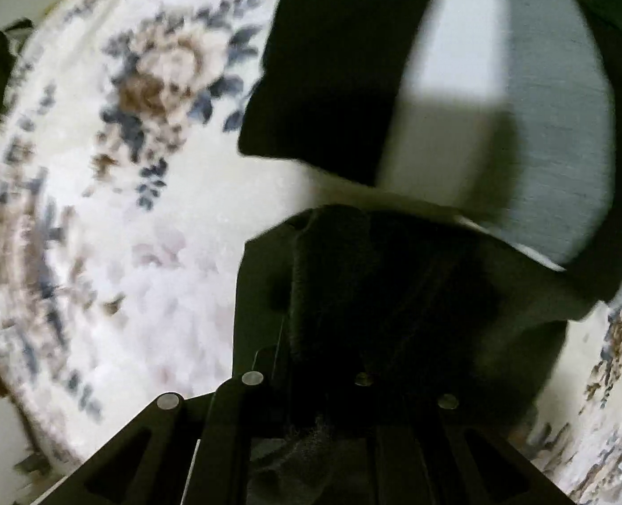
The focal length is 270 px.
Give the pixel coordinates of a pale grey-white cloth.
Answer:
[509,130]

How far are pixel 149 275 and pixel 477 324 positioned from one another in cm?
20.4

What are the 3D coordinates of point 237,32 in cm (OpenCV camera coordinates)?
(-5.3, -16.0, 14.5)

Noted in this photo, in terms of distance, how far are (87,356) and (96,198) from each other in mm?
130

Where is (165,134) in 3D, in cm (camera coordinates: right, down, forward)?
(-9.6, -7.8, 15.1)

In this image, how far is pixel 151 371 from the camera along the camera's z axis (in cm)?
15.8

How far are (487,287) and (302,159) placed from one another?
0.129 metres

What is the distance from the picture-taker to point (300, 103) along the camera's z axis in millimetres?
136

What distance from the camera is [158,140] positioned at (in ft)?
0.495

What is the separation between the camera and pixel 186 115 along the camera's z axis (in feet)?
0.491

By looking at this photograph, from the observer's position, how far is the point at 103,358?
159mm

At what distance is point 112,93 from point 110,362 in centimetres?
21.6

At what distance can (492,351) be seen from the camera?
132 millimetres

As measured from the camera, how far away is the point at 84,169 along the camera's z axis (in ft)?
0.502

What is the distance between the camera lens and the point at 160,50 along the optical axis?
0.147m
